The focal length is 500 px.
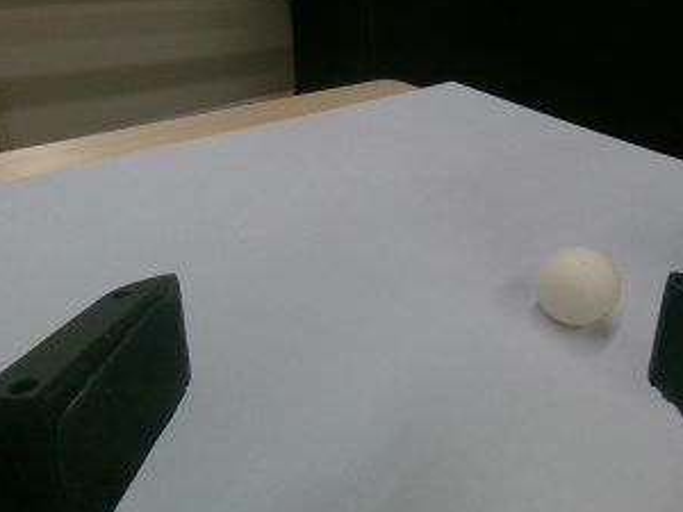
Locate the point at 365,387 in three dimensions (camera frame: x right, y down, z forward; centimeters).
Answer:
(1.0, 5.7, 21.1)

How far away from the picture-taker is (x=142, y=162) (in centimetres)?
36.6

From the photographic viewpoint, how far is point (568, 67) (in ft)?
2.835

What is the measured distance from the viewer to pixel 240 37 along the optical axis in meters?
1.586

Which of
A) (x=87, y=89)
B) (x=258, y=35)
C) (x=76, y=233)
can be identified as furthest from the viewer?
(x=258, y=35)

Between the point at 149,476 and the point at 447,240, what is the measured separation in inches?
8.18

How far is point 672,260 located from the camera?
0.303 metres

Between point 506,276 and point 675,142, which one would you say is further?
point 675,142

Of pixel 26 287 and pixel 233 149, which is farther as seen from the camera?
pixel 233 149

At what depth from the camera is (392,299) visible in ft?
0.849

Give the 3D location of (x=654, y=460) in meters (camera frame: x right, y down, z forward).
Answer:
(0.124, 0.081, 0.187)

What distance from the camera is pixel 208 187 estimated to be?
0.344 metres

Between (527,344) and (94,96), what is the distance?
147.9 centimetres

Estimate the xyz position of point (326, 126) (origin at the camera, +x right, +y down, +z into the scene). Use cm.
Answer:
(-1.3, -11.6, 44.7)

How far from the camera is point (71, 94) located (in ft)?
4.482

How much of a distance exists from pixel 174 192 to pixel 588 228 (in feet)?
0.923

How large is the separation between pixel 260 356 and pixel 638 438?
163 mm

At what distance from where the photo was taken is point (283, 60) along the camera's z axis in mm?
1720

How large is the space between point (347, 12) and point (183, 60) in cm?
53.0

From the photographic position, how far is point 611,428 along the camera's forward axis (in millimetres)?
199

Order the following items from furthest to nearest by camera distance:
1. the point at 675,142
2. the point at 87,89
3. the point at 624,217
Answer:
the point at 87,89 > the point at 675,142 > the point at 624,217

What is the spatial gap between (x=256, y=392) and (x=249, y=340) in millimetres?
30

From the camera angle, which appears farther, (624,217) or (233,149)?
(233,149)
